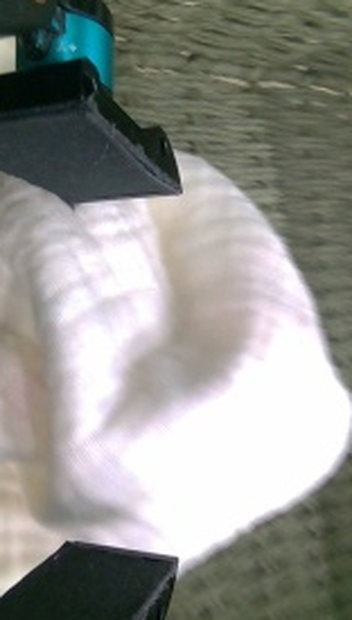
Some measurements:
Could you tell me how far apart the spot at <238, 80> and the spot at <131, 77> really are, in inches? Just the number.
1.8
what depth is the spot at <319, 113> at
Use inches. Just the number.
8.5
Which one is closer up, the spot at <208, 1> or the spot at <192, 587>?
spot at <208, 1>
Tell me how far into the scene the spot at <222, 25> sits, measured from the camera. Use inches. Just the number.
6.4
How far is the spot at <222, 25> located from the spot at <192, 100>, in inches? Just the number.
1.2
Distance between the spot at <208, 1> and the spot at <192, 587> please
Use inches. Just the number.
7.6
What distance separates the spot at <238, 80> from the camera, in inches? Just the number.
7.8
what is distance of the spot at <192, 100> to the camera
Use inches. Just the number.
7.4
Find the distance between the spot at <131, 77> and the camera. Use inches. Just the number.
6.9
